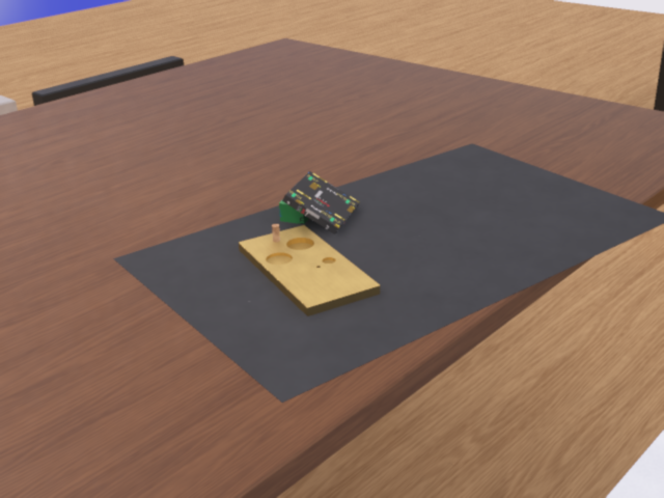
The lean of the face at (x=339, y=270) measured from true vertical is 90°.
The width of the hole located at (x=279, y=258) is 1.2 in.
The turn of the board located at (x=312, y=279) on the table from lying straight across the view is 61°.
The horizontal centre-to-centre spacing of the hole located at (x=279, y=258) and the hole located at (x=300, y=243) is 1.7 in.
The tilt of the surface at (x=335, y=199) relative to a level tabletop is 28°.
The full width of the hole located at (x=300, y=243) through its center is 1.3 in.
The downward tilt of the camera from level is 27°.
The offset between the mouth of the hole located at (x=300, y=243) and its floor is 0.3 in.
